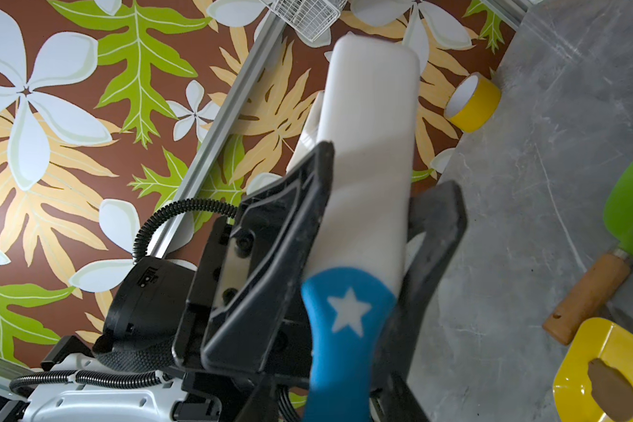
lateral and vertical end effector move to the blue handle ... right by 6 mm; up by 28 mm
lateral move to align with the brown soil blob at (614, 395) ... right by 210 mm
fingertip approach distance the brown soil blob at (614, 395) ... 93 mm
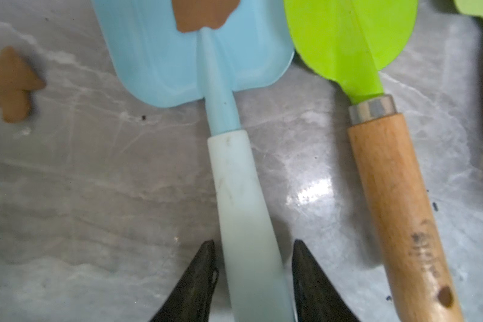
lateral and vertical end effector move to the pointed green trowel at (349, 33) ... right by 42 mm; up by 87 mm
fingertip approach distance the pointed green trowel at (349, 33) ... 37 mm
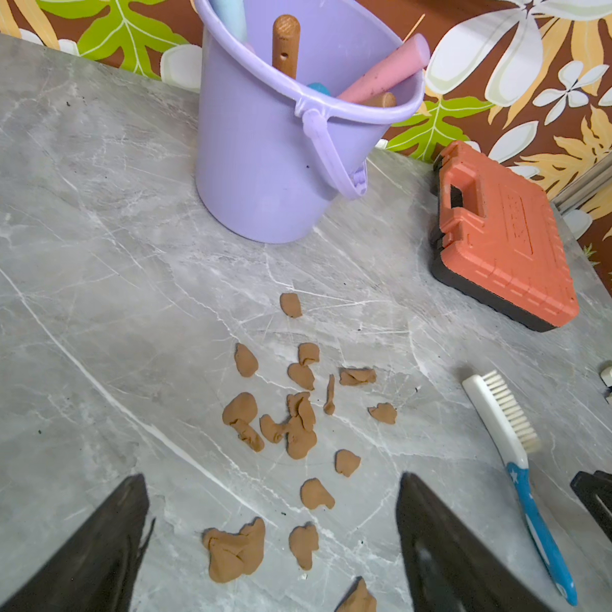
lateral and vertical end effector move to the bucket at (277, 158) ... right by 6 mm; up by 60 mm
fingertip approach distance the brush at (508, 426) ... 200 mm
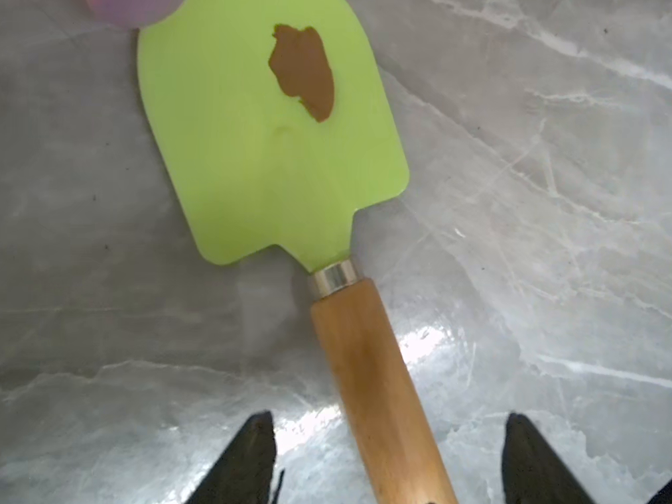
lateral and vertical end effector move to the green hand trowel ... left by 35 mm; up by 27 mm
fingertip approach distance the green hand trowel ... 69 mm
